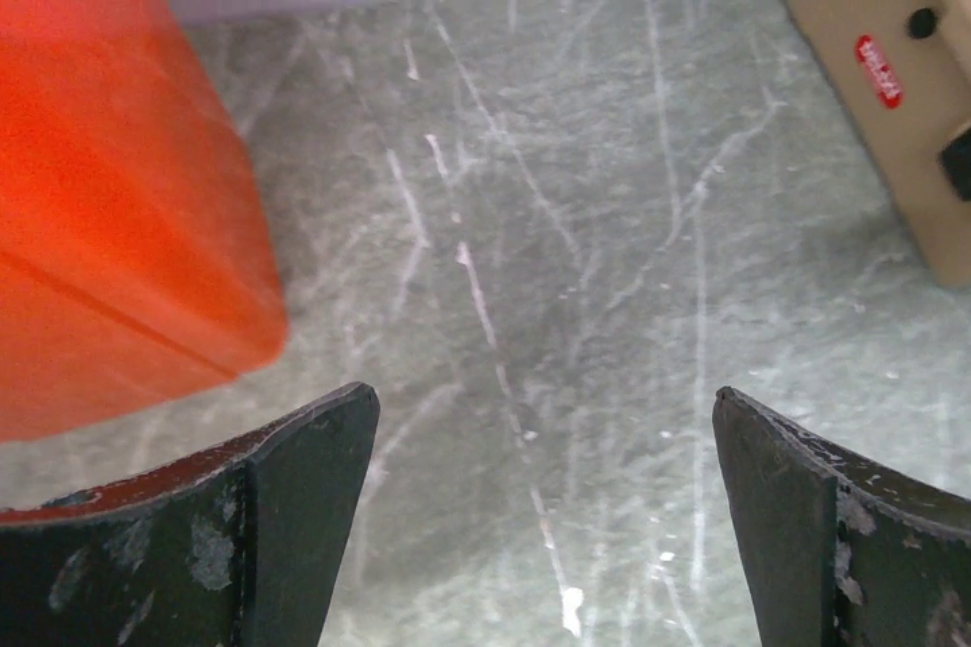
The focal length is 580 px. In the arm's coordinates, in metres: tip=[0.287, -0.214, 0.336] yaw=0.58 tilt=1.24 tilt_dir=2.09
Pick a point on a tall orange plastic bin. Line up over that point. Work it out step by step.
Tall orange plastic bin: at (142, 313)
Going straight down, the gripper lands at: (495, 488)
Gap right in the image ≈ -0.188 m
Gap up in the image ≈ 0.069 m
Image right, in the arm's axes = (cos(yaw), sin(yaw)) = (cos(0.58), sin(0.58)) = (0.836, 0.548)
Image up, in the arm's axes = (-sin(yaw), cos(yaw)) = (-0.548, 0.836)
Move = gap right * image right + gap up * image up = -0.188 * (0.836, 0.548) + 0.069 * (-0.548, 0.836) = (-0.195, -0.045) m
Target = tip + move = (0.287, -0.214) + (-0.195, -0.045) = (0.092, -0.259) m
Distance to move = sqrt((-0.195)^2 + (-0.045)^2) = 0.200 m
Lined up already (within 0.02 m)? 0.200 >= 0.02, so no
